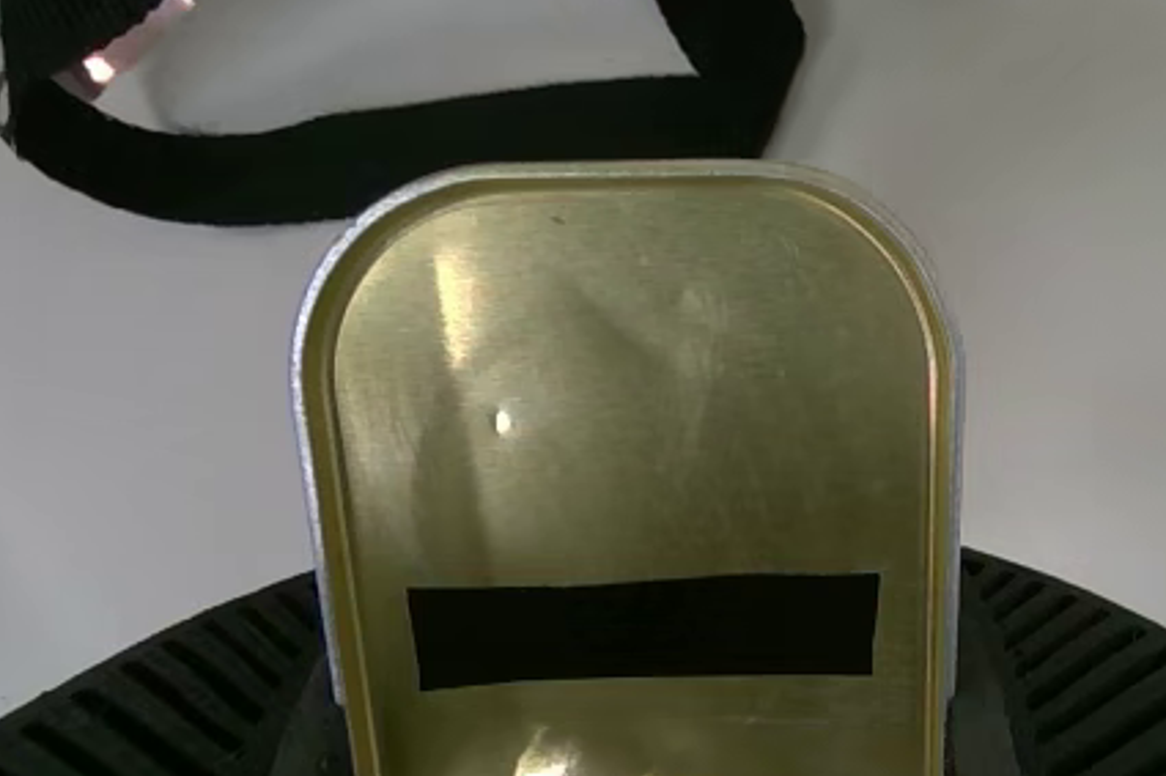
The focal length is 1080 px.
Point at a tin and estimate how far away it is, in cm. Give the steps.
Location: (626, 415)
Endpoints: (336, 666), (950, 666)
Size in the image = 950 - 336 = 614 px
True size ≈ 5.3 cm
Depth = focal length · true size / size in the image = 1080 · 5.3 / 614 = 9.3 cm
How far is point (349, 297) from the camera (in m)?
0.09
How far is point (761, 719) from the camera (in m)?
0.09
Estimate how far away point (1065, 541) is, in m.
0.25
